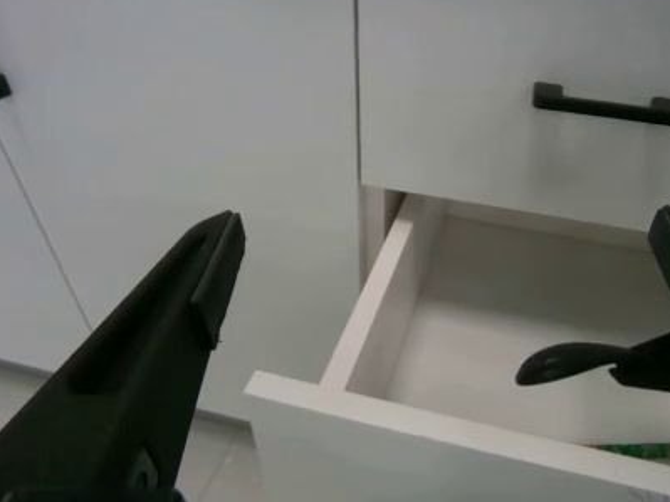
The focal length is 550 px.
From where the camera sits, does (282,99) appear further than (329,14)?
Yes

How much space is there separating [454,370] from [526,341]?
0.285 feet

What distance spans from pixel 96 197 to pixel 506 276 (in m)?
0.447

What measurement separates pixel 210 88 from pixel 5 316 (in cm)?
51.5

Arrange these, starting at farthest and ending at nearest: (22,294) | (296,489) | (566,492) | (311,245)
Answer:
1. (22,294)
2. (311,245)
3. (296,489)
4. (566,492)

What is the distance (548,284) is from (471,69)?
310 mm

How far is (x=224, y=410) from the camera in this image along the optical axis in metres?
0.764

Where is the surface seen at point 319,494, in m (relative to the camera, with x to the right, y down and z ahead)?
(-0.010, 0.167, 0.380)

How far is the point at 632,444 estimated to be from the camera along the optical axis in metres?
0.463

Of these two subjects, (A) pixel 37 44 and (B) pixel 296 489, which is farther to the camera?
(A) pixel 37 44

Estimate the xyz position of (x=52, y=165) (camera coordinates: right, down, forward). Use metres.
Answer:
(-0.280, -0.085, 0.600)

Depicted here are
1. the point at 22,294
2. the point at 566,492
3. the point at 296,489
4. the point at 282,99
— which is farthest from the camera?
the point at 22,294

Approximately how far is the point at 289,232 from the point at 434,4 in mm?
250

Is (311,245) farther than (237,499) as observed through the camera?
No

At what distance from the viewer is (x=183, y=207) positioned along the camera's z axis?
1.867 ft

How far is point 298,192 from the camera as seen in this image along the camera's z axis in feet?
1.677

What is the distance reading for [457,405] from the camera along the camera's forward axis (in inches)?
20.02

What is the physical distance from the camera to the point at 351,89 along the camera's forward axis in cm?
43.5

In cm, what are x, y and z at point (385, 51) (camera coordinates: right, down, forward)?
(3.8, -14.7, 40.8)

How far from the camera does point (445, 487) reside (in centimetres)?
32.7

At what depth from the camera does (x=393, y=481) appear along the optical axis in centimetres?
34.0

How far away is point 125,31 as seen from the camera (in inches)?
18.79

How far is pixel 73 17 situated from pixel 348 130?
0.243 meters
